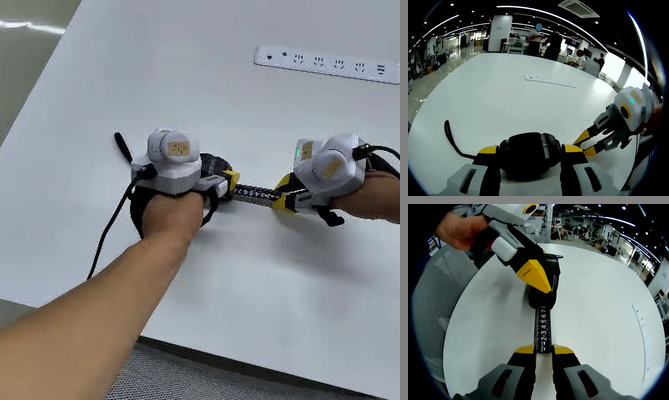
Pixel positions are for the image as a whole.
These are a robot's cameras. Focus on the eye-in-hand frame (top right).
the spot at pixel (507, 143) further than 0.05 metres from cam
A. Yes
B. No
A.
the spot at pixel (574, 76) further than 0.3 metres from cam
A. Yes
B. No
A.
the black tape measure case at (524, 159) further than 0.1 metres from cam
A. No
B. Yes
A.
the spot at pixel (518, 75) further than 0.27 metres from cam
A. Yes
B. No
A.
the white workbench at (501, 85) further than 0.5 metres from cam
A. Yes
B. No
B.
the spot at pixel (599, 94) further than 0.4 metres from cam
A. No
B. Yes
B.
